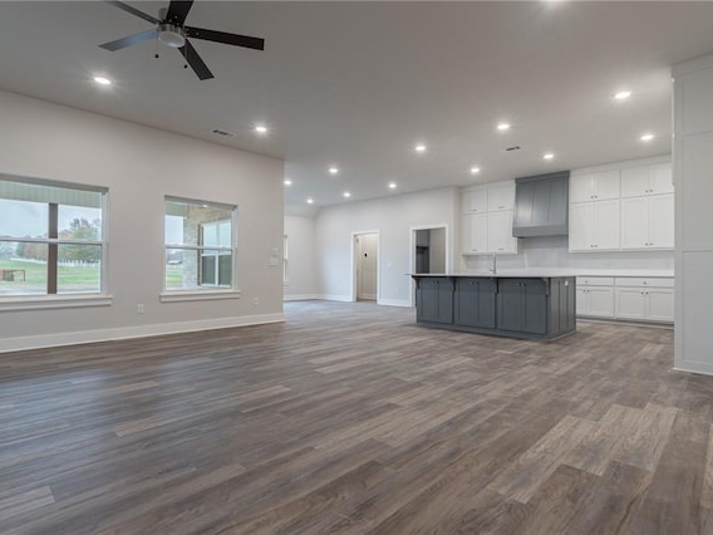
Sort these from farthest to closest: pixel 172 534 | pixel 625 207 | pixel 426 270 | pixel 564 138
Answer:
pixel 426 270 > pixel 625 207 > pixel 564 138 > pixel 172 534

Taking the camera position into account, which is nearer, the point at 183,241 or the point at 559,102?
the point at 559,102

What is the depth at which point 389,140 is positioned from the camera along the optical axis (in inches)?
243

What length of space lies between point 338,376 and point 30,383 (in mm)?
2630

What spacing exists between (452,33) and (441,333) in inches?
159

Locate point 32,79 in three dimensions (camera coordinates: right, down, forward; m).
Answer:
(-3.52, -2.04, 4.33)

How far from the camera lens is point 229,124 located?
220 inches

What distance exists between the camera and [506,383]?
333 cm

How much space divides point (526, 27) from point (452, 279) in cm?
380

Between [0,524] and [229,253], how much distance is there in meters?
5.36

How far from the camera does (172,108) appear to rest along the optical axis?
5.04 metres

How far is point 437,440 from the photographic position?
7.45ft

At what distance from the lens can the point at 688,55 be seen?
11.7 feet

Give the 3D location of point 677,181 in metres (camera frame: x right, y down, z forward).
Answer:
(3.12, -0.83, 3.68)

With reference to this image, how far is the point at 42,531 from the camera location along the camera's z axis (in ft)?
4.99

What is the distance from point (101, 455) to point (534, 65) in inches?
184

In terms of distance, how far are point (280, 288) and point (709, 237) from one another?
607 cm

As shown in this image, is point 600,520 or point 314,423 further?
point 314,423

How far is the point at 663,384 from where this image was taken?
3294mm

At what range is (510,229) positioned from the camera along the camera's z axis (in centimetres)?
861

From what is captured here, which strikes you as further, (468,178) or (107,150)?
(468,178)

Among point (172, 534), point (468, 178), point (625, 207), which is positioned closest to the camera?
point (172, 534)

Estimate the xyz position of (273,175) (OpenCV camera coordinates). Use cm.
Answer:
(-153, -170, 723)
